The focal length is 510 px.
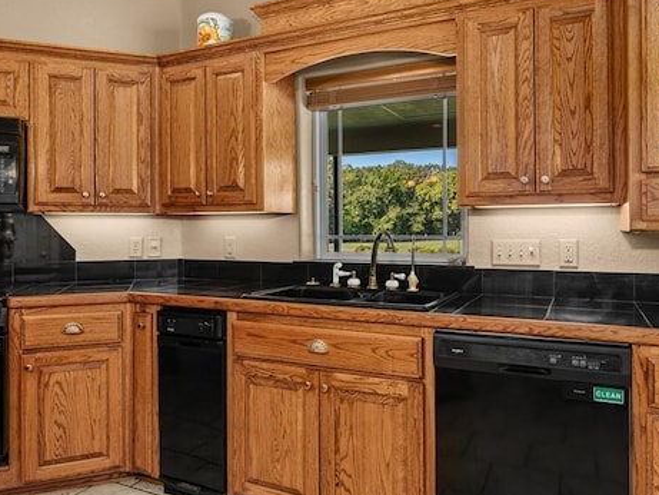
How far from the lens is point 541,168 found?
196 cm

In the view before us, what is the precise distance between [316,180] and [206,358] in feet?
3.76

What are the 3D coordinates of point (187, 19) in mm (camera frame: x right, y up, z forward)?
(-895, 1451, 3293)

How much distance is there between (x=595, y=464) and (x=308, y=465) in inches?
42.8

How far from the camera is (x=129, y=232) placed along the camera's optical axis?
3.22m

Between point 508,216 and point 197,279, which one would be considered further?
point 197,279

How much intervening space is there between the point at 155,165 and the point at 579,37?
224cm

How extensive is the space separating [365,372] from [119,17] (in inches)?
104

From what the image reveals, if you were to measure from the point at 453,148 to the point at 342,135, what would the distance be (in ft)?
2.16

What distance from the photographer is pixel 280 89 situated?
269 centimetres

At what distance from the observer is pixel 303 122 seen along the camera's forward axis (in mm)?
2851

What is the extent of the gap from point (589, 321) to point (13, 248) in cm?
295

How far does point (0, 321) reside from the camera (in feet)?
8.02

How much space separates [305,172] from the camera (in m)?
2.87

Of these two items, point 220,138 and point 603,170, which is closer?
point 603,170

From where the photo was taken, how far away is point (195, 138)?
9.20 feet

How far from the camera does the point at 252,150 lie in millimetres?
2645

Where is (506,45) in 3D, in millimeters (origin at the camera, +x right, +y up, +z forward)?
(711, 812, 2005)

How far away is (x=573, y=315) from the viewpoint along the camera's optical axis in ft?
5.86

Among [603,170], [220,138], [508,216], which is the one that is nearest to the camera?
[603,170]

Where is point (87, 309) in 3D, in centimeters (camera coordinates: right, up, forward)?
(-116, -30, 255)

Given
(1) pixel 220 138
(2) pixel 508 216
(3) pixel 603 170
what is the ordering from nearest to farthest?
(3) pixel 603 170
(2) pixel 508 216
(1) pixel 220 138

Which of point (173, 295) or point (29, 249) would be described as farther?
point (29, 249)
